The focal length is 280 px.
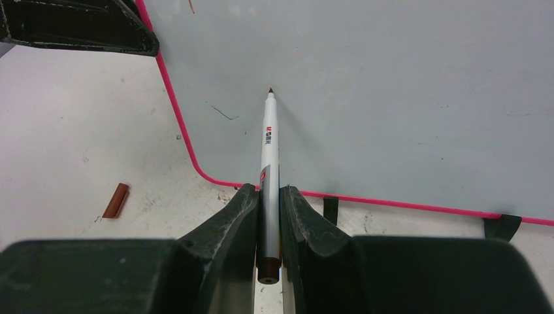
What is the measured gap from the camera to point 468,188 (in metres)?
0.22

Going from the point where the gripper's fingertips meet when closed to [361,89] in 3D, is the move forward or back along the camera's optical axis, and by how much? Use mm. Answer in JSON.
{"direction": "forward", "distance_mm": 41}

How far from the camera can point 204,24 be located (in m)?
0.19

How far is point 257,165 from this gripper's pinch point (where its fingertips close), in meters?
0.11

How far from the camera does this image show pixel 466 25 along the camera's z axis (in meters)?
0.15

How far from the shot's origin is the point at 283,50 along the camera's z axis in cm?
18.6

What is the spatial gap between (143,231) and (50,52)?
35.2cm

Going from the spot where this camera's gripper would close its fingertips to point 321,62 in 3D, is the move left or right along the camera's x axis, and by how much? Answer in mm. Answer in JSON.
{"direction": "right", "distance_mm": 34}

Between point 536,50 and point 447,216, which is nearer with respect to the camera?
point 536,50

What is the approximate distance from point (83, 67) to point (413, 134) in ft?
1.50

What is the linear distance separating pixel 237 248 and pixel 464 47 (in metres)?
0.17

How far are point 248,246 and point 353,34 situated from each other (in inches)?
5.54

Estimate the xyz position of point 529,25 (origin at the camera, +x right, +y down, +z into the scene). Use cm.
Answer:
(13.2, -6.8, 14.6)

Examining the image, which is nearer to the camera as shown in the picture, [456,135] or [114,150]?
[456,135]

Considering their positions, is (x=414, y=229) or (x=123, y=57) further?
(x=123, y=57)

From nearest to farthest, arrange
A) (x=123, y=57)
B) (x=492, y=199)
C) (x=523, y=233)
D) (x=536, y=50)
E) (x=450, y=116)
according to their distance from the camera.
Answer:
1. (x=536, y=50)
2. (x=450, y=116)
3. (x=492, y=199)
4. (x=523, y=233)
5. (x=123, y=57)

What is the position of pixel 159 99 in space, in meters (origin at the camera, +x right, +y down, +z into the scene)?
(-0.151, -0.074, 0.370)

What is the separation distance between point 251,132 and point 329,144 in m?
0.06

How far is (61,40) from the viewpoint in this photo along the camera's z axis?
0.17 m

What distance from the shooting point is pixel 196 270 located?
0.04 m

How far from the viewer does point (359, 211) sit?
0.28m

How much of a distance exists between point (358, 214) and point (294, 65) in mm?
160

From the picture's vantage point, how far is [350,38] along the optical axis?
0.17 meters

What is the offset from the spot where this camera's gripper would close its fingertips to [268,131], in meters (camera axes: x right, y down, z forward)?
(-0.001, -0.033, 0.018)

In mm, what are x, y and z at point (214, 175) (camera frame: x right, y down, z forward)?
(-60, 19, 282)

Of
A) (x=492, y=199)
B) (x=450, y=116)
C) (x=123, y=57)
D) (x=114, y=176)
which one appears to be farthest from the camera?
(x=123, y=57)

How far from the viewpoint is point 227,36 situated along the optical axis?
0.617ft
